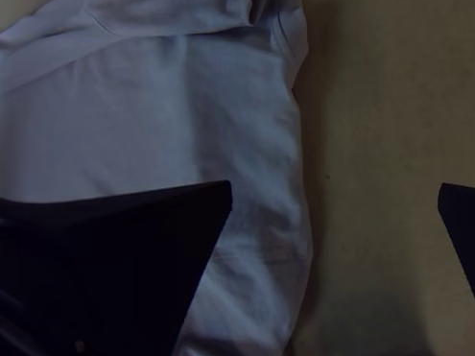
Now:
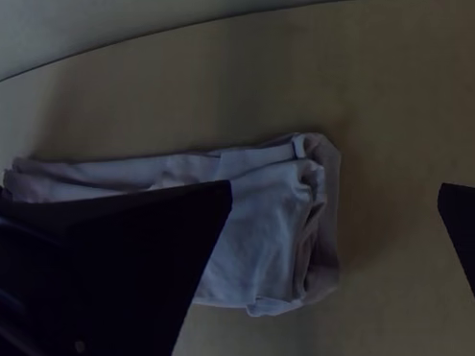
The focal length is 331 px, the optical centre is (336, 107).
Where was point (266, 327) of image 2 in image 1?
[228, 112]
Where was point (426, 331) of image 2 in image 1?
[441, 96]
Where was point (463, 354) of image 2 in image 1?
out of view
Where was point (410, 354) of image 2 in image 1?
[424, 133]
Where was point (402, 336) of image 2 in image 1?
[410, 104]
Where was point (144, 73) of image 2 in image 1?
out of view
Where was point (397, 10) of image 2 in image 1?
out of view
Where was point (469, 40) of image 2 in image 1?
out of view
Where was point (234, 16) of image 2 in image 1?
out of view
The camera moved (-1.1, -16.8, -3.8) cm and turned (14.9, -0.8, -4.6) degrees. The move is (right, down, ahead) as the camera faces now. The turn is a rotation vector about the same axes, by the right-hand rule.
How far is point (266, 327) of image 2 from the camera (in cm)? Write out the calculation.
Same point in image 1: (228, 112)
Lens distortion: too large to triangulate
Depth by eye ~ 28.4 cm
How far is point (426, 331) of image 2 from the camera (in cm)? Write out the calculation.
Same point in image 1: (441, 96)
Lens distortion: too large to triangulate
Depth by eye ~ 27.1 cm
